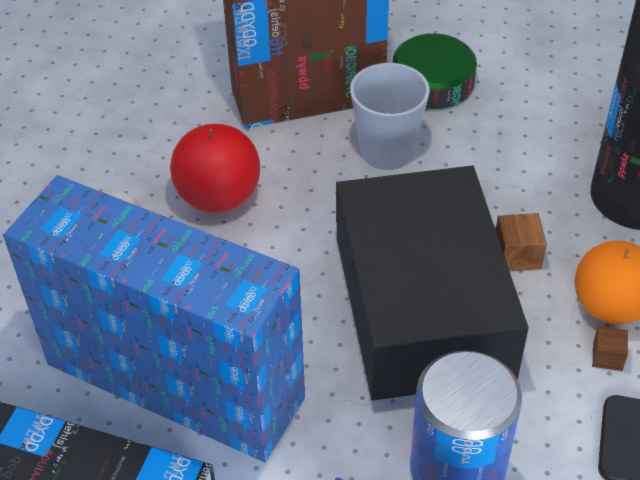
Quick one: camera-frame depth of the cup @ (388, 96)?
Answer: About 42.8 inches.
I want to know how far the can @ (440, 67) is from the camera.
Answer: About 44.5 inches.
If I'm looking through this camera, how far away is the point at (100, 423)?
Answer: About 35.7 inches.
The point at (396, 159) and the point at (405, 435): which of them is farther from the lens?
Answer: The point at (396, 159).
